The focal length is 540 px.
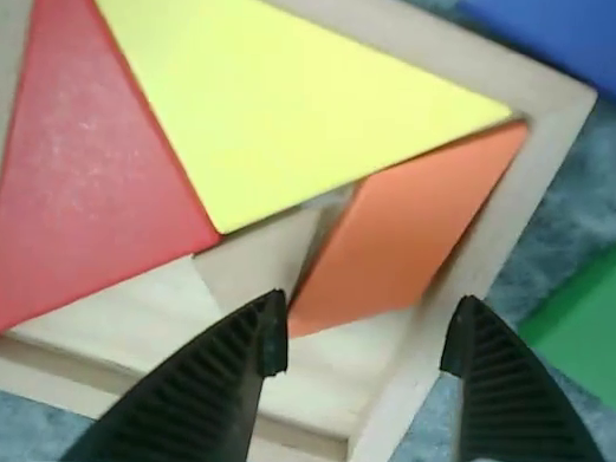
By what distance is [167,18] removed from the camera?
0.111m

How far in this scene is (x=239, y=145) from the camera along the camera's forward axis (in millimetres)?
120

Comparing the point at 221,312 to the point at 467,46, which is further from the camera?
the point at 221,312

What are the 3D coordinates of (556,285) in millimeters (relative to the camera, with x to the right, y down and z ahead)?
(65, 14, 141)

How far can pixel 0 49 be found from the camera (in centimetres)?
11.3

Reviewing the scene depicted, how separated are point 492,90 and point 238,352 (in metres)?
0.076

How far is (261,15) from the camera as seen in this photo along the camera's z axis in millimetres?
110

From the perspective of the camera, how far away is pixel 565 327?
0.449 feet

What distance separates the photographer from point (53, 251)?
0.131 meters

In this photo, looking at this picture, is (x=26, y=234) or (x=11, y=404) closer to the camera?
(x=26, y=234)

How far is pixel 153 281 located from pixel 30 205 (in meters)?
0.034

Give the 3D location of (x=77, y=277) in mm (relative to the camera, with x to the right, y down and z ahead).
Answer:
(-56, 11, 133)

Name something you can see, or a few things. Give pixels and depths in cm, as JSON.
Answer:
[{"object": "square wooden tray", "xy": [548, 97], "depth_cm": 11.5}, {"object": "yellow triangle", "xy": [261, 95], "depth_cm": 11.6}, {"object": "red triangle", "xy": [83, 177], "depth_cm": 12.4}]

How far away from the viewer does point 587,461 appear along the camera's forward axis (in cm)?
7.8

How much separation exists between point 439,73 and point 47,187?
0.091 m

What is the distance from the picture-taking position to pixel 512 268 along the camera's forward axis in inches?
5.48

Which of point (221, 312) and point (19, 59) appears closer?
point (19, 59)

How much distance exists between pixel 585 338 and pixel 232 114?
0.105m
